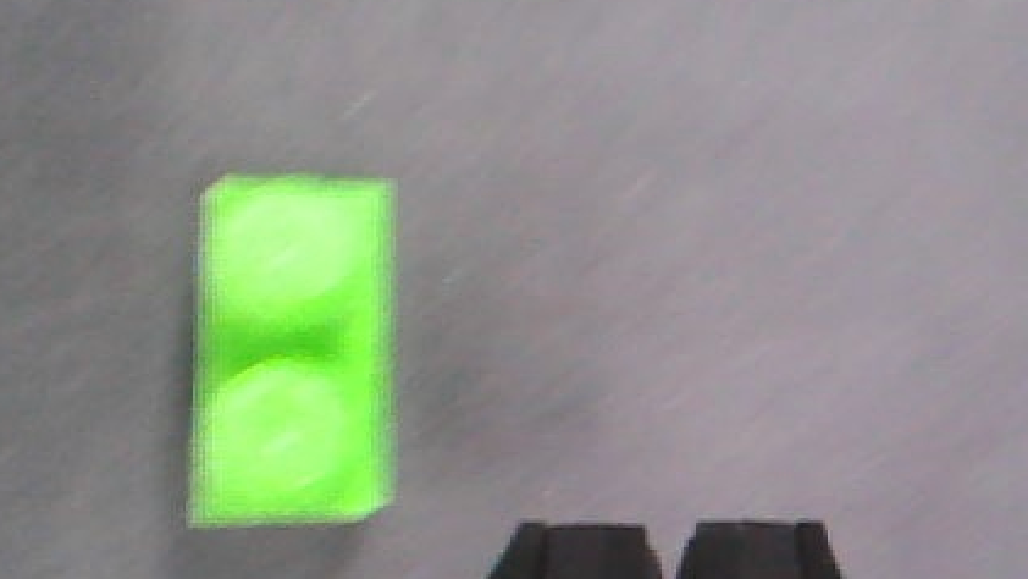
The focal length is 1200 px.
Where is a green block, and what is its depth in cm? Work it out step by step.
Pixel: (294, 350)
Edges: (291, 177), (291, 521)
Apparent size = 521 - 177 = 344 px
True size ≈ 6.2 cm
Distance = focal length * true size / apparent size = 1200 * 6.2 / 344 = 21.6 cm
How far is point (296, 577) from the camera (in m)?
0.254
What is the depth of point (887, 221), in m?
0.292
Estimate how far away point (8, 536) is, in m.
0.243
